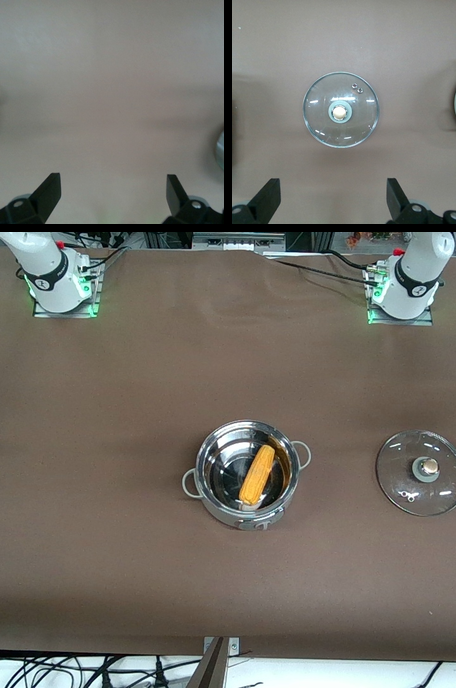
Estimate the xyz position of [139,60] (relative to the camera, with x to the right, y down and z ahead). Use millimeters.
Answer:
(77, -143, 491)

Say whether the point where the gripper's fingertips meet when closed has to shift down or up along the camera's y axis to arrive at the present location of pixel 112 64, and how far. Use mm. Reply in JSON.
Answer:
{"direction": "up", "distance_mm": 192}

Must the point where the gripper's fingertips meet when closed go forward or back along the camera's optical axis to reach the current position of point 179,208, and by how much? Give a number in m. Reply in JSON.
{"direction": "back", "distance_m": 0.055}

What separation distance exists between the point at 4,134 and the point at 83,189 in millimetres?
314

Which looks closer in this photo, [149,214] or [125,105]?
[125,105]

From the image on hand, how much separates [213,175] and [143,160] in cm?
24.8

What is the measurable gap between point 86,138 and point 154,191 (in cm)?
30.5

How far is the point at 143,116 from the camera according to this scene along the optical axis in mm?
537

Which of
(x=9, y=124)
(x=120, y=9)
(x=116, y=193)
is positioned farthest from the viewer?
(x=116, y=193)

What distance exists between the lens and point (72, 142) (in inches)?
22.90

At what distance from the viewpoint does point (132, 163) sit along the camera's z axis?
0.588 meters

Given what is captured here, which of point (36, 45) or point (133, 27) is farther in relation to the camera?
point (36, 45)

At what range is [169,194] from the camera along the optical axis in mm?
134

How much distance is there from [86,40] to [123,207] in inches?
22.48

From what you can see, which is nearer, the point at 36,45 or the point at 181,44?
the point at 181,44

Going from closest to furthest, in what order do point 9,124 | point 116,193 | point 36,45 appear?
point 36,45, point 9,124, point 116,193

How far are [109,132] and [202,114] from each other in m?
0.289

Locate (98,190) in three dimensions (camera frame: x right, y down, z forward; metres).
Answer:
(-0.047, 0.273, 0.630)

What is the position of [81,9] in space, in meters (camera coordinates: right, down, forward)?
(-0.079, -0.263, 0.467)

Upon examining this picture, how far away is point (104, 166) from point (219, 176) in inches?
15.41

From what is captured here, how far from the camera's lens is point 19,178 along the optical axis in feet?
2.089

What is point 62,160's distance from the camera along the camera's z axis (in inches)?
23.76

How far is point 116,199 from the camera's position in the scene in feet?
2.088

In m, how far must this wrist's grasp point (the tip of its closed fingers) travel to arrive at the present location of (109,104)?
0.380

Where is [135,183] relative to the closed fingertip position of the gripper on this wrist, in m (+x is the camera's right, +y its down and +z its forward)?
(0.076, 0.185, 0.448)

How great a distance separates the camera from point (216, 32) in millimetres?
456

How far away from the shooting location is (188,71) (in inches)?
19.29
